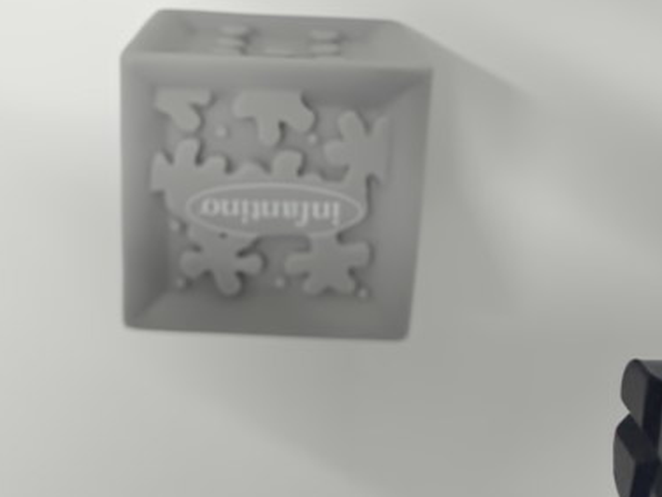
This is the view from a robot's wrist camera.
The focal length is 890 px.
the grey speckled cube width, estimated: 0.054 m
